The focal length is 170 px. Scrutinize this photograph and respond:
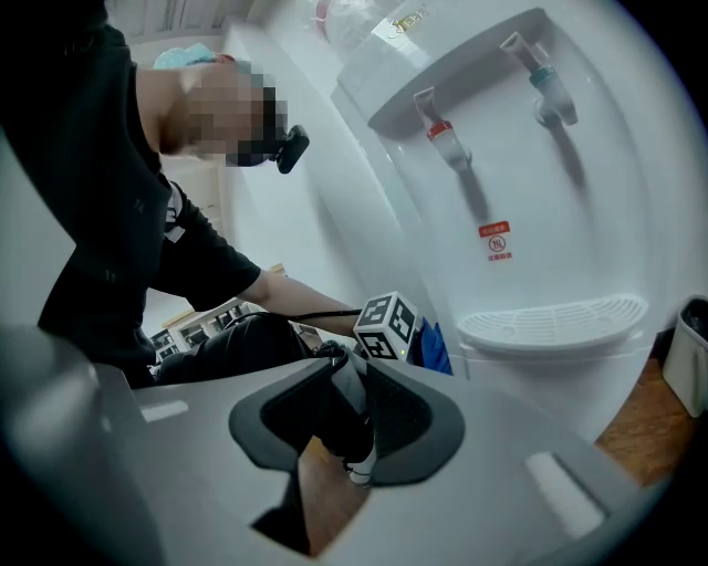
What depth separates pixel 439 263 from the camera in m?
0.199

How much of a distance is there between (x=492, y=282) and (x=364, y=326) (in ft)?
0.579

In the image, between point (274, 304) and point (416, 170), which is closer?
point (416, 170)

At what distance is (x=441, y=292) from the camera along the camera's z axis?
20.1 centimetres

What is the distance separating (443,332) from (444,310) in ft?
0.138

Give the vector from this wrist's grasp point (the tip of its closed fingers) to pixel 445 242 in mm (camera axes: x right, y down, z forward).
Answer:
(124, -100, 84)

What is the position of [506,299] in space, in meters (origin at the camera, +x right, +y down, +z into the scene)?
(0.189, 0.023, 0.162)

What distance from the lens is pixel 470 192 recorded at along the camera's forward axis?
0.148 meters

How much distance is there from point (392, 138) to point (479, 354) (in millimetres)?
298

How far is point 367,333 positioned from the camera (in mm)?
223

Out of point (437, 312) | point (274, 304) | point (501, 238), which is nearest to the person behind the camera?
point (501, 238)

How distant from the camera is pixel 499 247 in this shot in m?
0.150

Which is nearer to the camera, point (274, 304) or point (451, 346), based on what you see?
point (451, 346)

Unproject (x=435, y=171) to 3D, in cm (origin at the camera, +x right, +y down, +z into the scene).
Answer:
(9.7, -12.5, 16.2)

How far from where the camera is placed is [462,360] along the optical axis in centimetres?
20.9

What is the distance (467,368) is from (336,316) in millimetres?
237

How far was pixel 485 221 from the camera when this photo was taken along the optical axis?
15.1 centimetres

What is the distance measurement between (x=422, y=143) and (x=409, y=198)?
0.229 ft

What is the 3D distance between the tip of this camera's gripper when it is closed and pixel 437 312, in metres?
0.171

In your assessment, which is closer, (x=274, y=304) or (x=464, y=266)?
(x=464, y=266)

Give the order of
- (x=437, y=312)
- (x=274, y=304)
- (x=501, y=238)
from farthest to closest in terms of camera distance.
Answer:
(x=274, y=304)
(x=437, y=312)
(x=501, y=238)

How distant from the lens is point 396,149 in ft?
0.548

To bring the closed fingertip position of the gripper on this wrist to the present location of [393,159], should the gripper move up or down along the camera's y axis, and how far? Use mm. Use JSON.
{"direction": "up", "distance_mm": 194}

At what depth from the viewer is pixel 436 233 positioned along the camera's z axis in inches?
7.50

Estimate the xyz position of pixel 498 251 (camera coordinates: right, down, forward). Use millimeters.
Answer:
(166, -32, 152)

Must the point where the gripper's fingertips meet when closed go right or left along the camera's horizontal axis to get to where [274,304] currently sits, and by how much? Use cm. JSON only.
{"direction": "left", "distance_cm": 14.6}

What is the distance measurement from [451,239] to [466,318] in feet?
0.361
